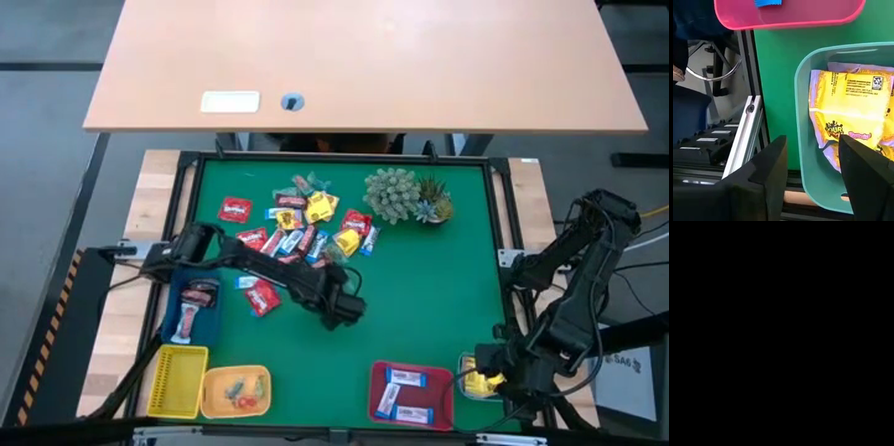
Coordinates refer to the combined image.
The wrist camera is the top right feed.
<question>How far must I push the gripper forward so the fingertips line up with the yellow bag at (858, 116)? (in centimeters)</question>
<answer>8.1 centimeters</answer>
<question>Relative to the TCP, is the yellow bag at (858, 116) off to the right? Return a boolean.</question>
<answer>True</answer>
